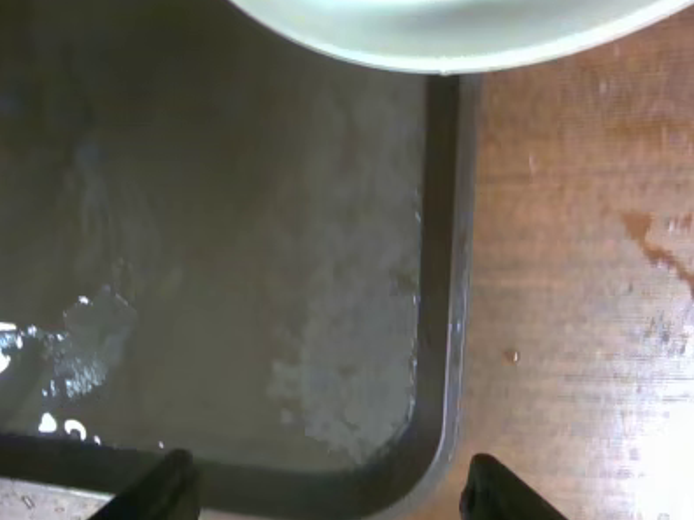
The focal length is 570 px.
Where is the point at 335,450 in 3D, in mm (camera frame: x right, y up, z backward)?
(-4, -68, -201)

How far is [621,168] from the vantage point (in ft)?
0.530

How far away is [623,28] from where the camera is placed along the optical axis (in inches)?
5.03

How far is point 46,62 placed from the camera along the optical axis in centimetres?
18.6

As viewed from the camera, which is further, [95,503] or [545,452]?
[95,503]

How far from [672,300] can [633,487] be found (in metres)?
0.064

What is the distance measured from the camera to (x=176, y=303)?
7.81 inches

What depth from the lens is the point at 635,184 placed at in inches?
6.38

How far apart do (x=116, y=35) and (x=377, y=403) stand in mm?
147

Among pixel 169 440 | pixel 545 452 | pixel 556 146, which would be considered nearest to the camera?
pixel 556 146

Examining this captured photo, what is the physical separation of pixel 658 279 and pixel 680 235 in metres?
0.014

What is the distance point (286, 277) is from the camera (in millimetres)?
188

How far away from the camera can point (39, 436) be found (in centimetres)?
22.7

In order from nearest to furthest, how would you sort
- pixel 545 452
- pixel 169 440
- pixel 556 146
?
pixel 556 146
pixel 545 452
pixel 169 440

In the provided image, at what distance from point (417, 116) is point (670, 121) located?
0.068 m

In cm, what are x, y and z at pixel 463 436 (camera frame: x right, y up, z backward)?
(3.9, -5.9, -19.1)

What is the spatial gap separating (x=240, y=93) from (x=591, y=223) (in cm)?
11.2

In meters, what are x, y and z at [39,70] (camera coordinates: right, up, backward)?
(-0.103, 0.063, -0.187)

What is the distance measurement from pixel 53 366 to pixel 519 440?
0.175 metres

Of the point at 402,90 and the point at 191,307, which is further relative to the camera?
the point at 191,307

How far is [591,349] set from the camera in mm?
175

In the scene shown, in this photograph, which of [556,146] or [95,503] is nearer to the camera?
[556,146]

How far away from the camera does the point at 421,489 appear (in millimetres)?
188
